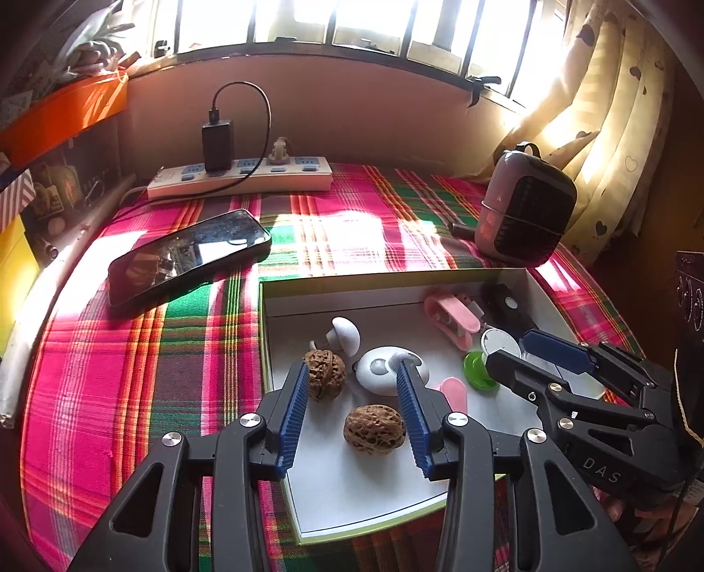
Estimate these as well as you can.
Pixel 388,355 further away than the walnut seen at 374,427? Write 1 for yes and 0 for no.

1

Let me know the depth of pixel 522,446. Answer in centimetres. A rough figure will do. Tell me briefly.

That's 6 centimetres.

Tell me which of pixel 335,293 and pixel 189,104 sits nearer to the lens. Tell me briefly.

Pixel 335,293 is the nearer one.

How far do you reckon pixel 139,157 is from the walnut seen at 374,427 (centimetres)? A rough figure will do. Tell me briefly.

58 centimetres or so.

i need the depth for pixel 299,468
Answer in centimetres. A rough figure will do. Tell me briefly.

I'd estimate 12 centimetres.

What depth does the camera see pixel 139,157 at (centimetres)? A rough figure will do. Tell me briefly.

About 34 centimetres from the camera.

